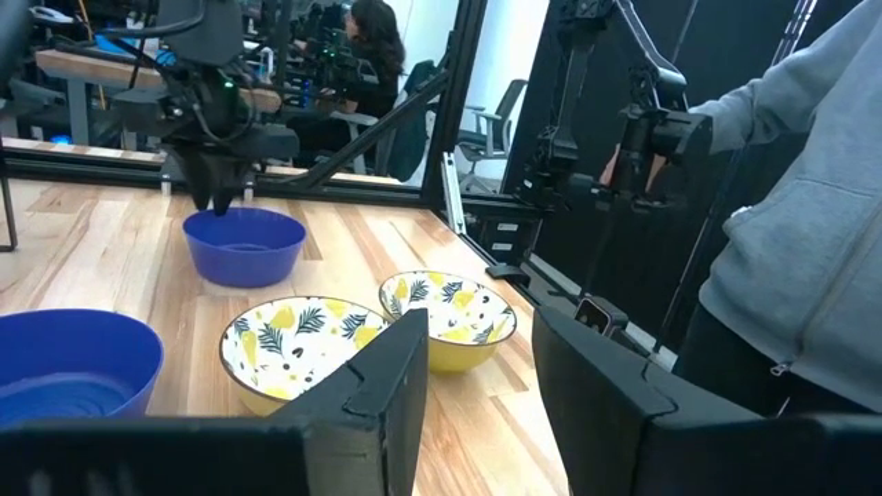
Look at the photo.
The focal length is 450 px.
Q: Should a rope on the blue bowl near (228, 254) be pulled rightwards to centre it in the frame?
A: yes
Q: Which way should I slide the crop box to centre the blue bowl near (228, 254), left or right?
A: left
